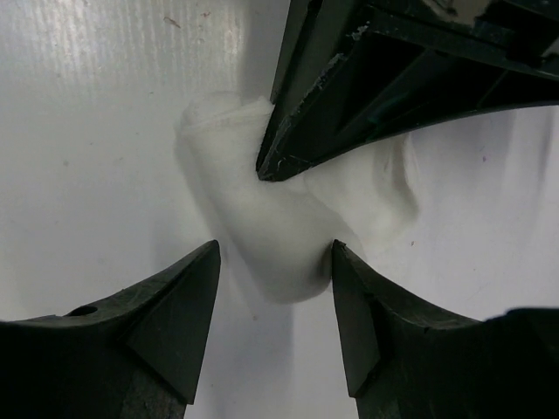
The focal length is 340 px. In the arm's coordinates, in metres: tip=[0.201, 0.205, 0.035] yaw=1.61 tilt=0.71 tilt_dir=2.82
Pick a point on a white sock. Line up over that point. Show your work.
White sock: at (261, 228)
Going straight down, the gripper lands at: (264, 236)
Gap right in the picture ≈ -0.001 m
Gap up in the picture ≈ 0.004 m
Picture right, in the arm's axes = (cos(yaw), sin(yaw)) = (cos(1.61), sin(1.61)) = (-0.039, 0.999)
Picture up, in the arm's axes = (-sin(yaw), cos(yaw)) = (-0.999, -0.039)
Move = gap right * picture right + gap up * picture up = -0.001 * (-0.039, 0.999) + 0.004 * (-0.999, -0.039) = (-0.004, -0.001) m
Target = tip + move = (0.201, 0.205) + (-0.004, -0.001) = (0.197, 0.204) m
Length of the move = sqrt((-0.004)^2 + (-0.001)^2) = 0.004 m
Lined up before moving (within 0.02 m)? 0.004 < 0.02, so yes
